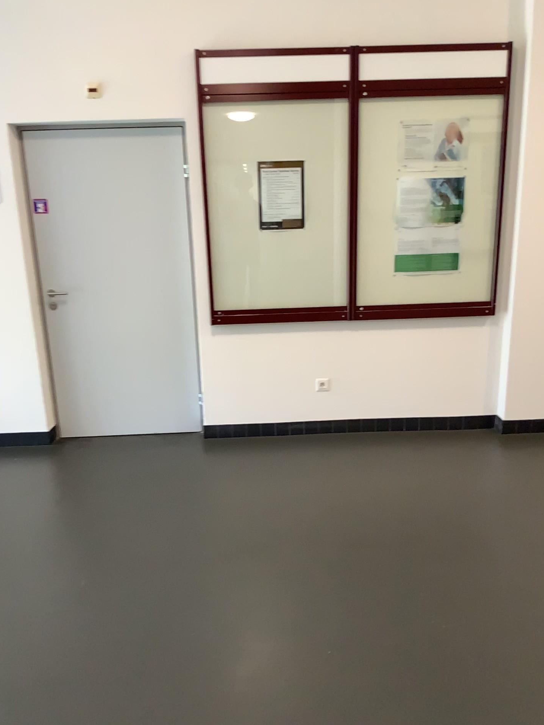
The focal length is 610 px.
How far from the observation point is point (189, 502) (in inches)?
128

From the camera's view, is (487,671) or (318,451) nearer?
(487,671)

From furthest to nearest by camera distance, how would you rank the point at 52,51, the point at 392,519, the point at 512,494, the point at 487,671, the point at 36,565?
the point at 52,51, the point at 512,494, the point at 392,519, the point at 36,565, the point at 487,671

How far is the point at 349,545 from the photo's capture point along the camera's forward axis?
2.80m

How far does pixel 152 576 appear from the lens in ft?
8.58

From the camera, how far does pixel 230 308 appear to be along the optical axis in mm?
3889

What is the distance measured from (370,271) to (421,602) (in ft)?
6.95

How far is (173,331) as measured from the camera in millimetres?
4048

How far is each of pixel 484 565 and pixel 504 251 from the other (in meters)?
2.06

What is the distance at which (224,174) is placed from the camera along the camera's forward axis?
3.67 m

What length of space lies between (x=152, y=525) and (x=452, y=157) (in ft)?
9.00

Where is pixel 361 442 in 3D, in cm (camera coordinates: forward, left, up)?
(397, -59, -52)

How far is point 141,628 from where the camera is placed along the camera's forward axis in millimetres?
2306

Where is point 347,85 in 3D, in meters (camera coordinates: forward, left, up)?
(3.53, -0.44, 1.62)

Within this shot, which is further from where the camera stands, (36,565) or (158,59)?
(158,59)

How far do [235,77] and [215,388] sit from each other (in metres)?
1.92

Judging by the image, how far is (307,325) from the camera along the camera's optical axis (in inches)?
156

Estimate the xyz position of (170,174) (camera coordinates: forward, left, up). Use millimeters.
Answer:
(3772, 637, 1178)

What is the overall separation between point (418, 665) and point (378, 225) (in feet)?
8.35

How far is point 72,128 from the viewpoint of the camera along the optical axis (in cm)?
366

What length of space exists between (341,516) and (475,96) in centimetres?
256

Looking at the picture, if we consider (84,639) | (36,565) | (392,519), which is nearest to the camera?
(84,639)
